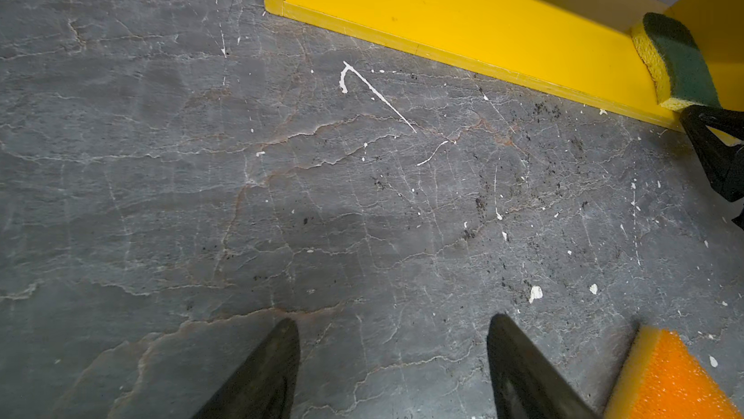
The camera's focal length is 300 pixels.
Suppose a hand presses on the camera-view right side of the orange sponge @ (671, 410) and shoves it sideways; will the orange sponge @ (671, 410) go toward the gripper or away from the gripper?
toward the gripper
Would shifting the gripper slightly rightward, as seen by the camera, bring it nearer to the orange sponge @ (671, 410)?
yes
